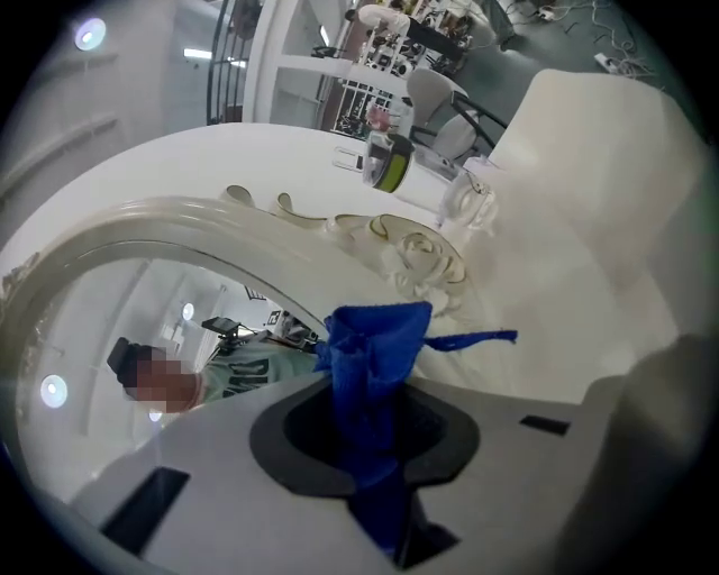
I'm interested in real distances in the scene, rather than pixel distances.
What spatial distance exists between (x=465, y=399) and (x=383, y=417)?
45 mm

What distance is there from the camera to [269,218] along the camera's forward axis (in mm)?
132

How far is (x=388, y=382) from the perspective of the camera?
3.13 inches

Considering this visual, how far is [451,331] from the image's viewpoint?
5.19 inches

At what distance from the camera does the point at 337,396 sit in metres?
0.079

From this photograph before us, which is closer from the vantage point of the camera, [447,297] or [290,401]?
[290,401]

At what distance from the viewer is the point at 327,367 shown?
95 millimetres

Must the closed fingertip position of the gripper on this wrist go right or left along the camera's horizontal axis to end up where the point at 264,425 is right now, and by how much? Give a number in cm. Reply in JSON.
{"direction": "left", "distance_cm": 4.4}

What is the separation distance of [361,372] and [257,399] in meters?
0.052

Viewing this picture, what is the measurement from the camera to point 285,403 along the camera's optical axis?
0.064 metres

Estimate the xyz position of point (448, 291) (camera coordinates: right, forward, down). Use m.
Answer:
(0.089, 0.158, 0.004)

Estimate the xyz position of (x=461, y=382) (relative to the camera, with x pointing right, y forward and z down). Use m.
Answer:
(0.076, 0.106, 0.071)

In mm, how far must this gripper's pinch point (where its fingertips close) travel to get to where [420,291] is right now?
79

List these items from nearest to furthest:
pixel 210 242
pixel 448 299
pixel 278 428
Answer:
pixel 278 428, pixel 210 242, pixel 448 299

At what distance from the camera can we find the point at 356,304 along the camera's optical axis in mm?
112

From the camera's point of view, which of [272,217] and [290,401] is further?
[272,217]

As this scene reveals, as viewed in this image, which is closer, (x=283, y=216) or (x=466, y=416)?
(x=466, y=416)

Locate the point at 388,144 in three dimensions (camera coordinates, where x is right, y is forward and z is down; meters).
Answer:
(0.027, 0.129, -0.133)

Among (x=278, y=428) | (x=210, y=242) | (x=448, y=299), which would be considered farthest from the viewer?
(x=448, y=299)

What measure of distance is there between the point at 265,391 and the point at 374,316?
7.2 cm

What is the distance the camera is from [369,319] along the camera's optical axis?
99 millimetres

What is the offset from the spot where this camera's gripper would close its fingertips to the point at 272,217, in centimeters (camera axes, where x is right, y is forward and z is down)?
(-8.5, 2.5, -11.5)

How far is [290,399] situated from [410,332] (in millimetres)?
71

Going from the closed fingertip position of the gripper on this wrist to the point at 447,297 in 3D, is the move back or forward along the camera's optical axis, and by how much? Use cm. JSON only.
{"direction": "forward", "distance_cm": 4.4}

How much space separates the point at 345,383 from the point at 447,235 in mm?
235

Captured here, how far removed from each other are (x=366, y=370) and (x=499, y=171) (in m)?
0.292

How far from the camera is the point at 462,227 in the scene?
0.674 ft
